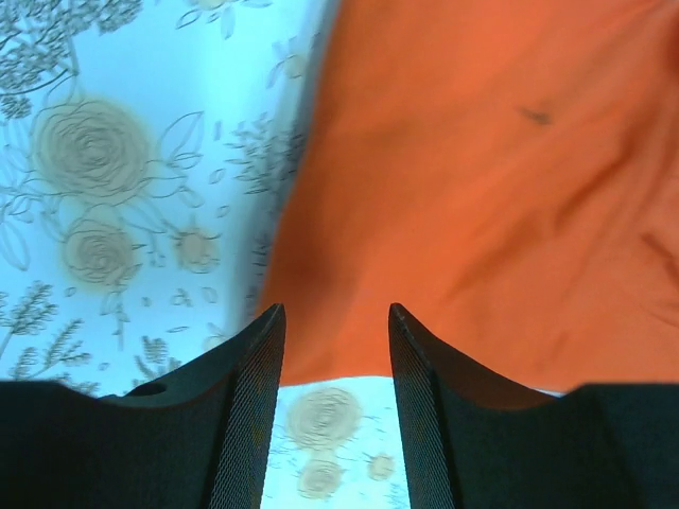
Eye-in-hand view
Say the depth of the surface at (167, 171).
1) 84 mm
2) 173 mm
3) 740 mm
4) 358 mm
2
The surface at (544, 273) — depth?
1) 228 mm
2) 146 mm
1
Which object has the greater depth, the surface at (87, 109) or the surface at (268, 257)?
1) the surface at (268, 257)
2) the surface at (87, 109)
1
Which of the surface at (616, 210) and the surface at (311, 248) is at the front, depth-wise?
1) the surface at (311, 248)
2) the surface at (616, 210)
1
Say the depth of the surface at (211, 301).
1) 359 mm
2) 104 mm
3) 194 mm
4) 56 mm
3
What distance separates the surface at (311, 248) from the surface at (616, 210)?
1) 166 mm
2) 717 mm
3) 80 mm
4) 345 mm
1
